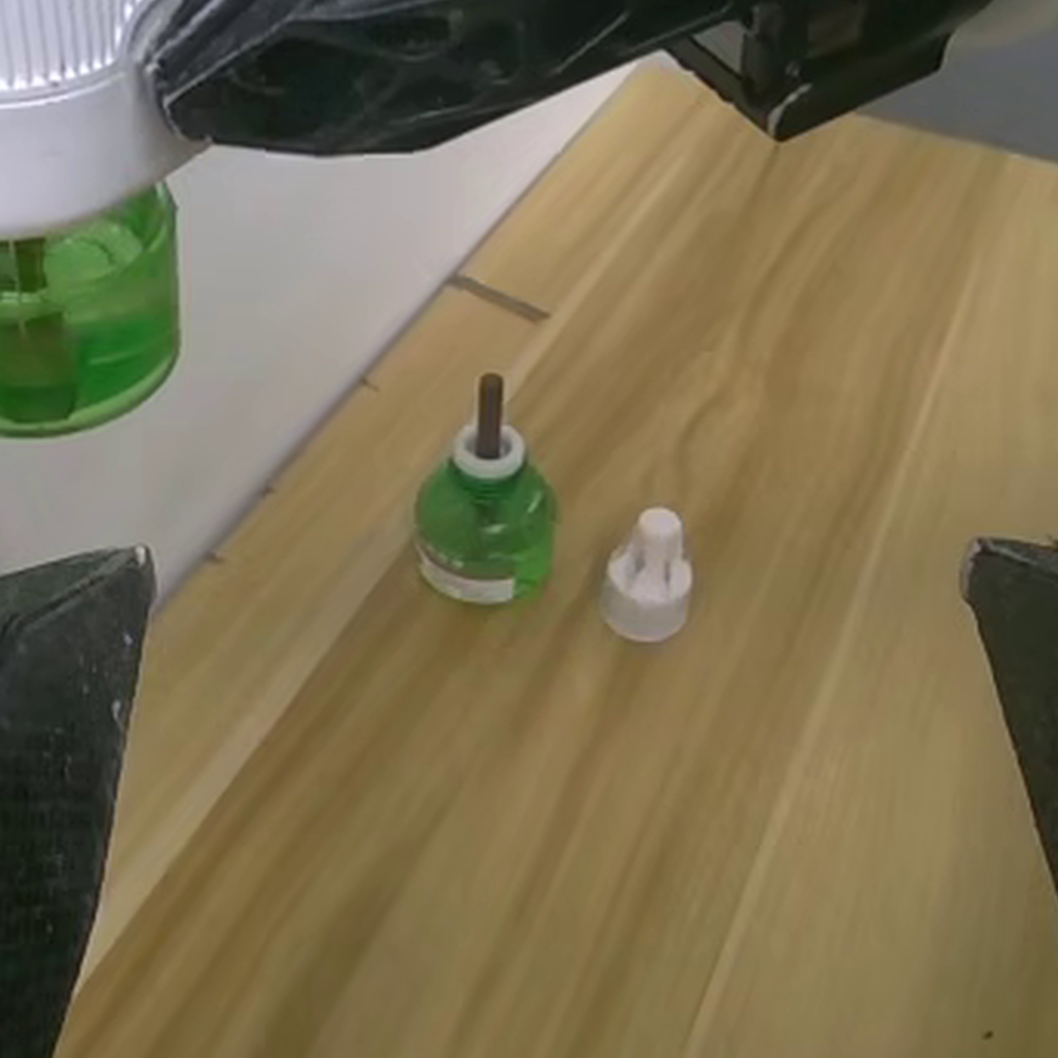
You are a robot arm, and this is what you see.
<question>would the white cap at [643, 599] be more than 1 cm across
Answer in JSON.</question>
<answer>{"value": true}</answer>
<question>What's the depth of the green liquid bottle at [26, 337] in this frame? In centimetres, please. Answer in JSON.</question>
<answer>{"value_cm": 16.4}</answer>
<question>How far away from the viewer does the white cap at [643, 599] sit? In centimetres, please. Answer in JSON.</question>
<answer>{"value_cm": 36.1}</answer>
<question>How much length does the white cap at [643, 599] have? In centimetres, please. Answer in JSON.</question>
<answer>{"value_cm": 4.0}</answer>
